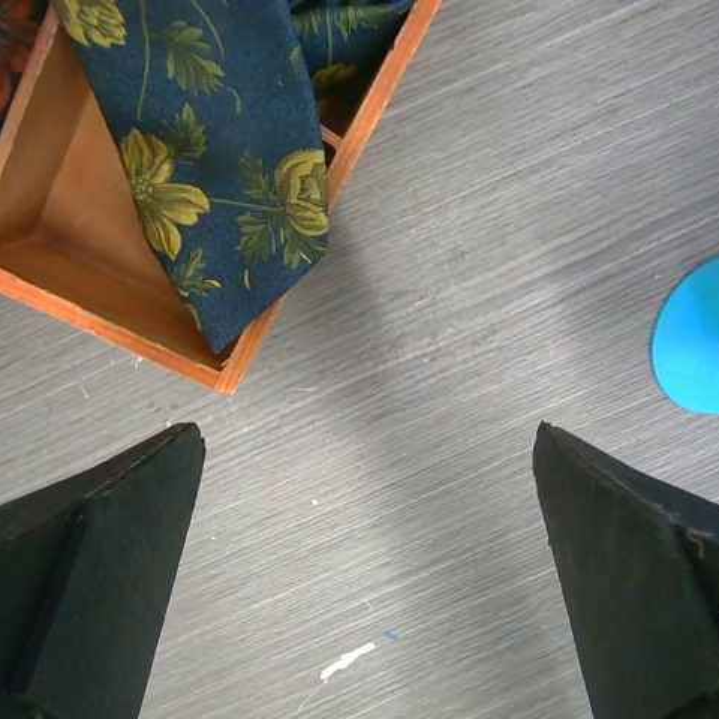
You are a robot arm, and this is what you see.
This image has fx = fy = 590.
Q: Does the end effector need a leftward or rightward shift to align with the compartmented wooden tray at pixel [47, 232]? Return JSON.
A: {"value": "left"}
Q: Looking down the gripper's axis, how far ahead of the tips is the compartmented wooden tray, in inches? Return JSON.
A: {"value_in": 3.5}
